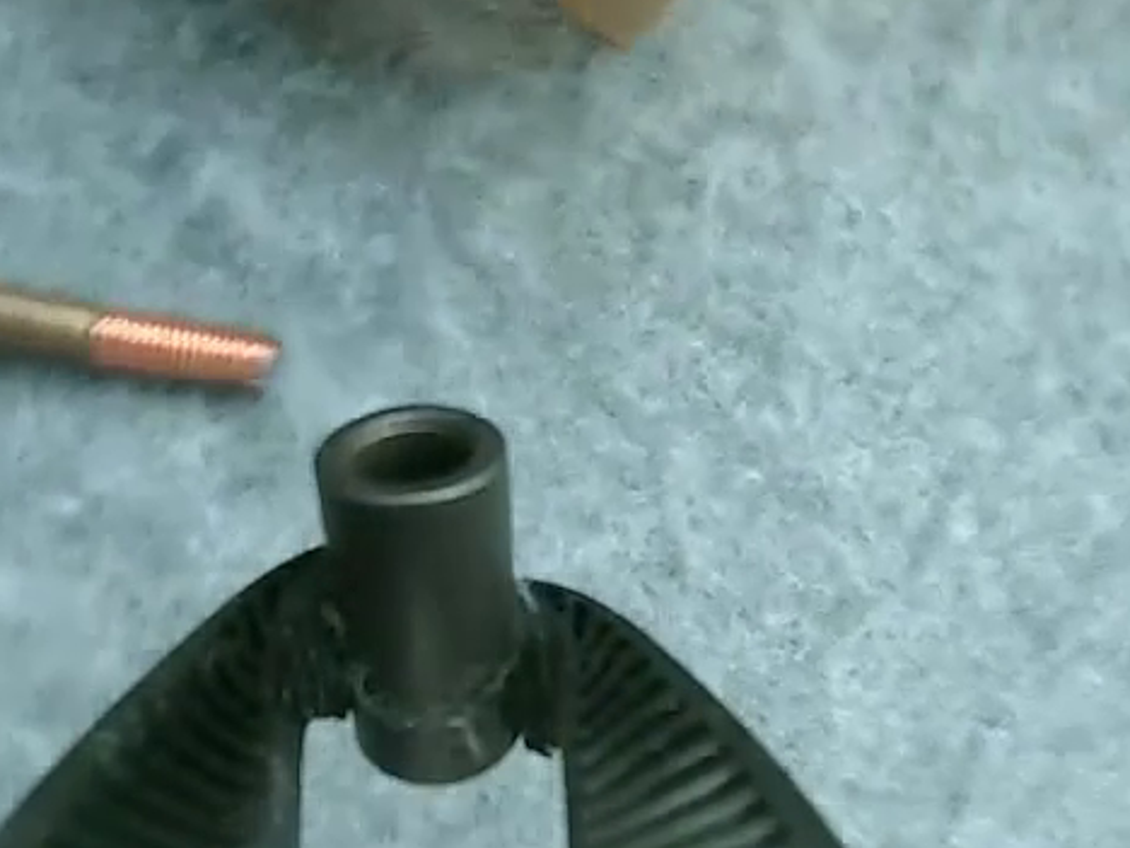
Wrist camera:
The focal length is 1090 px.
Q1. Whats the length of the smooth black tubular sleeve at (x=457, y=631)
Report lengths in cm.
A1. Around 3.8 cm long.

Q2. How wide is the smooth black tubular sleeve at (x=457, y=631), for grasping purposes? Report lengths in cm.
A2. Approximately 1.8 cm.

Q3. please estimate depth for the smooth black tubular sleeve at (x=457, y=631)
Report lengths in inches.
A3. About 4.1 in.

